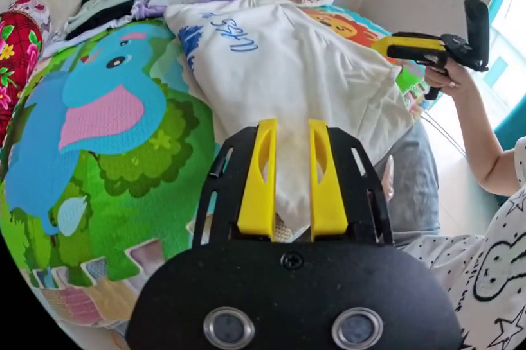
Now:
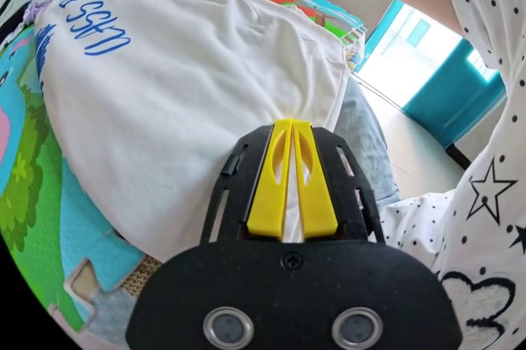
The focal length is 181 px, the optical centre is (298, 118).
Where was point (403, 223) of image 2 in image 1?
[437, 250]
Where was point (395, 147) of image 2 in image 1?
[450, 191]
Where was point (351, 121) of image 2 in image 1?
[412, 159]
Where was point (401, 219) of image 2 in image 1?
[436, 247]
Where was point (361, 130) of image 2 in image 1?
[418, 168]
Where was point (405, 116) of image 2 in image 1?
[467, 161]
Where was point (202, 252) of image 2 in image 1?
on the gripper
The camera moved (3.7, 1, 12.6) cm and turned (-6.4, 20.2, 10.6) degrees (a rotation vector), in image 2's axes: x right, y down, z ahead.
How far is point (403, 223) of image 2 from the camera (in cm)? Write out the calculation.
Same point in image 1: (437, 250)
Lens distortion: too large to triangulate
Depth: about 28.2 cm
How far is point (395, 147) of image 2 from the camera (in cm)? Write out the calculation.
Same point in image 1: (450, 191)
Lens distortion: too large to triangulate
Depth: about 159.4 cm
